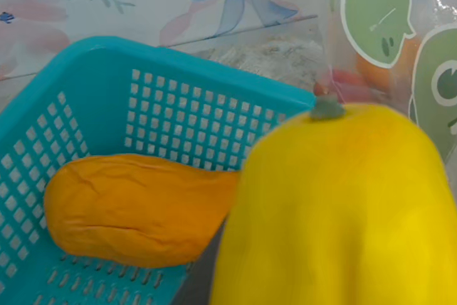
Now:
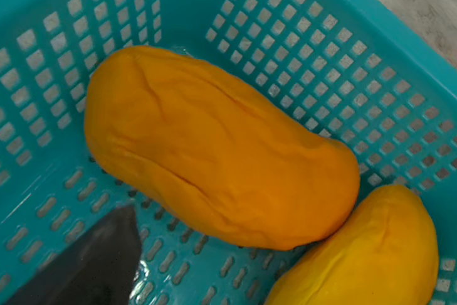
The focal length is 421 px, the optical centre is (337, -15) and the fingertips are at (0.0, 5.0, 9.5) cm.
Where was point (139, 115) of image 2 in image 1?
[81, 199]
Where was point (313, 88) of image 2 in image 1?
[207, 142]
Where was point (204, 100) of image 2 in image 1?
[124, 173]
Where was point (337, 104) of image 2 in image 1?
[226, 144]
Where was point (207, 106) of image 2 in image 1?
[126, 176]
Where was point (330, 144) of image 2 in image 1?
[227, 171]
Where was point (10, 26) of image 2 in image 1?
out of view
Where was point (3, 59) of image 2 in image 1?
out of view
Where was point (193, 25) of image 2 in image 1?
[113, 140]
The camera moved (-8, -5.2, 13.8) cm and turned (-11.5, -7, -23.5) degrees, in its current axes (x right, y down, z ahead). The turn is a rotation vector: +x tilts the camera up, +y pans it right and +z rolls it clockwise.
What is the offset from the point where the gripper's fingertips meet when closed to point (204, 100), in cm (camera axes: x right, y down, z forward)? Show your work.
Same point in image 1: (124, 173)
Lens distortion: small, but non-square pixels can throw off triangulation
Estimated depth ≈ 20.6 cm
Right of the camera ≈ -6.5 cm
Down from the camera ≈ 5.3 cm
From the fingertips = (right, down, depth) − fingertips = (-6.5, 5.3, 20.6) − (0.0, 5.0, 9.5) = (-6.5, 0.3, 11.1) cm
If I closed now, would that point be between the fingertips? no
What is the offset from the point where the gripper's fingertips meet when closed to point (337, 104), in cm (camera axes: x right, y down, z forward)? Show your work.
Same point in image 1: (226, 144)
Lens distortion: small
With the camera's turn undone = (226, 144) rotated by (11.5, 7, 23.5) degrees = (248, 10)
Shift in y = 10 − 104 = -94 px
Pixels from centre = 10 − (-15) = 25 px
Depth = (focal length × move down − pixels from centre × move ahead) ÷ shift = (421 × (-5.2) − 25 × 13.8) ÷ (-94) = (-2189.2 − 345) ÷ (-94) = -2534.2 ÷ (-94) = 27.0 cm
Right of the camera ≈ 0.0 cm
Down from the camera ≈ 7.1 cm
From the fingertips = (right, down, depth) − fingertips = (0.0, 7.1, 27.0) − (0.0, 5.0, 9.5) = (0.0, 2.1, 17.5) cm
If I closed now, would that point be between the fingertips? no
